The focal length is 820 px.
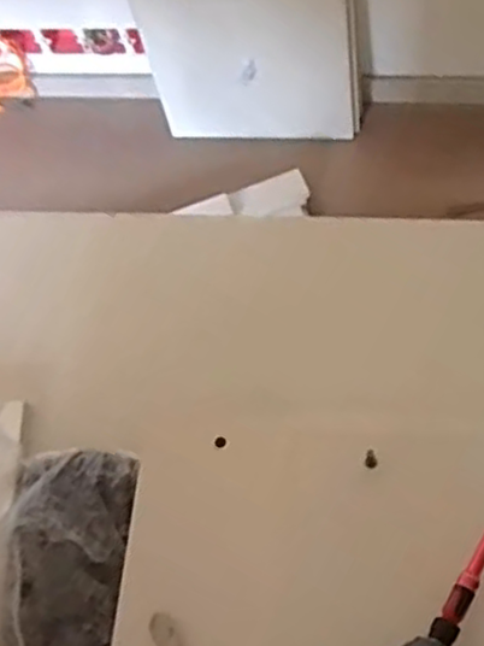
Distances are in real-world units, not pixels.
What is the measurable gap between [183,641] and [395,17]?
4.578 feet

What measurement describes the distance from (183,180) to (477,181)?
0.640 m

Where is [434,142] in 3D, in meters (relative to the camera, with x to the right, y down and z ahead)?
(0.421, -0.387, 1.770)

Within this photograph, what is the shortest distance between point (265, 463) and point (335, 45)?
1169 millimetres

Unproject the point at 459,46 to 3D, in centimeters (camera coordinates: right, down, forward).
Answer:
(45.3, -56.6, 169.6)

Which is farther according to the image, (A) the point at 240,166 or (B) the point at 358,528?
(A) the point at 240,166

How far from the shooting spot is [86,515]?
2.258 ft

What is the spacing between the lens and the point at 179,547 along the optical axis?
650 millimetres

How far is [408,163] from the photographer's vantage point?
1764 millimetres

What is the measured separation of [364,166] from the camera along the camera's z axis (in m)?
1.759

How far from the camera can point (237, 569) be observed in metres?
0.628

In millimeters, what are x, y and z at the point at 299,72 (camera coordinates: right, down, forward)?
(122, -489, 1670)

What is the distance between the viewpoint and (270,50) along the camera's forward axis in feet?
5.418

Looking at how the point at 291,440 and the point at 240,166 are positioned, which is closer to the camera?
the point at 291,440

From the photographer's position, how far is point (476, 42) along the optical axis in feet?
5.533

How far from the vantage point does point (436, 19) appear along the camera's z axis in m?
1.662

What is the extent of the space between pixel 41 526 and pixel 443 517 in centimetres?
31.0

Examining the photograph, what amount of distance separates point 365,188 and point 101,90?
601 millimetres

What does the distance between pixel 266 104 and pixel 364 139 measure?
22.5 cm

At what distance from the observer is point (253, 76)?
168.6 centimetres
